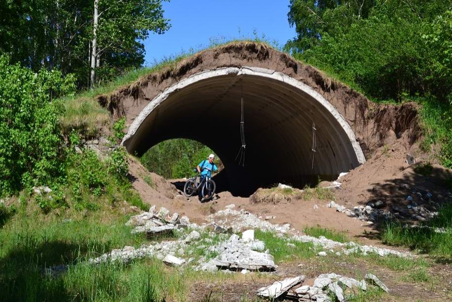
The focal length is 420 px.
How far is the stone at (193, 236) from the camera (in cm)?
734.4
